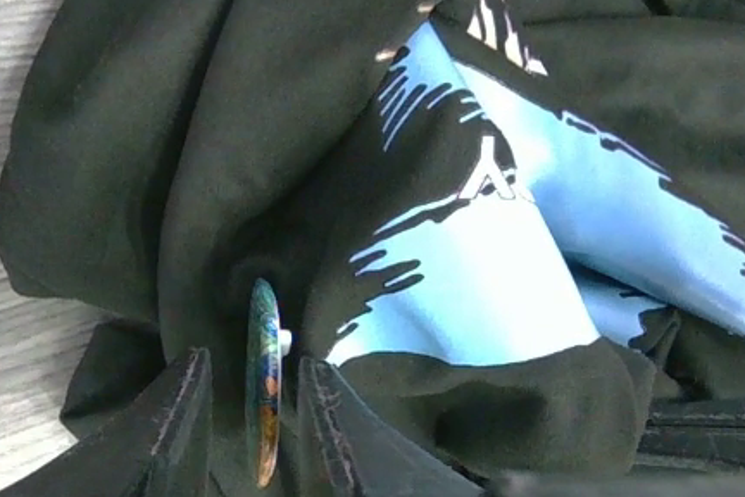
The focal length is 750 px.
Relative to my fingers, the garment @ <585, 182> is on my right.
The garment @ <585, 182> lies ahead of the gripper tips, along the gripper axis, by 49 millimetres.
